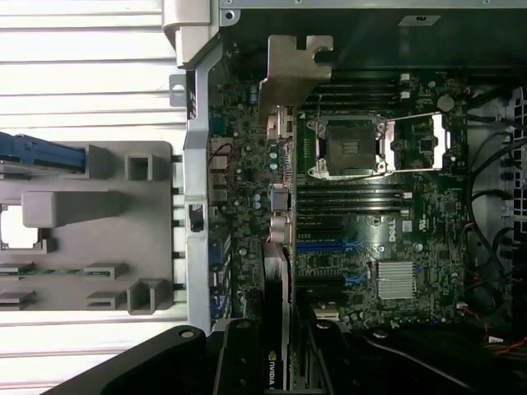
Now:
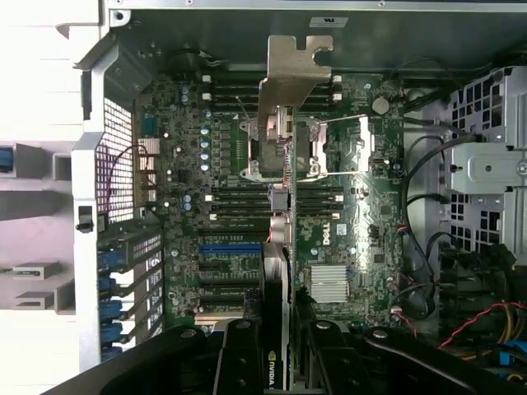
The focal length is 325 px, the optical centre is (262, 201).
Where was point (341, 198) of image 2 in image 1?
[409, 195]
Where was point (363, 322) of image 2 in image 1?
[428, 318]
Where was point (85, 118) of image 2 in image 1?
[188, 118]
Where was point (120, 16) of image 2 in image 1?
[229, 16]
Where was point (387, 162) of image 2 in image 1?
[453, 159]
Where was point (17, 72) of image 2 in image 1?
[82, 73]
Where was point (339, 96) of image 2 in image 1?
[407, 94]
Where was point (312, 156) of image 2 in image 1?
[379, 154]
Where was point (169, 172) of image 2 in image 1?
[238, 171]
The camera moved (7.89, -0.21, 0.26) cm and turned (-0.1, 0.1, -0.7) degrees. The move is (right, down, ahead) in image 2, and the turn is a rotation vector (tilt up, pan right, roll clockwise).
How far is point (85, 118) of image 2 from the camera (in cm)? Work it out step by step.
Match in image 1: (188, 118)
Lens distortion: small
With the camera's turn undone = (188, 118) rotated by (0.1, -0.1, 0.7) degrees = (188, 116)
Disparity in x = 188 − 85 = 103 px
Pixels from centre = 188 − 262 = -74 px
Depth = (focal length × move right − pixels from centre × move ahead) ÷ disparity = (325 × 7.89 − (-74) × 0.26) ÷ 103 = (2564.25 − (-19.24)) ÷ 103 = 2583.49 ÷ 103 = 25.1 cm
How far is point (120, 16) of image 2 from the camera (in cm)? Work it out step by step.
Match in image 1: (229, 16)
Lens distortion: small
With the camera's turn undone = (229, 16) rotated by (0.1, -0.1, 0.7) degrees = (231, 15)
Disparity in x = 231 − 120 = 111 px
Pixels from centre = 231 − 262 = -31 px
Depth = (focal length × move right − pixels from centre × move ahead) ÷ disparity = (325 × 7.89 − (-31) × 0.26) ÷ 111 = (2564.25 − (-8.06)) ÷ 111 = 2572.31 ÷ 111 = 23.2 cm
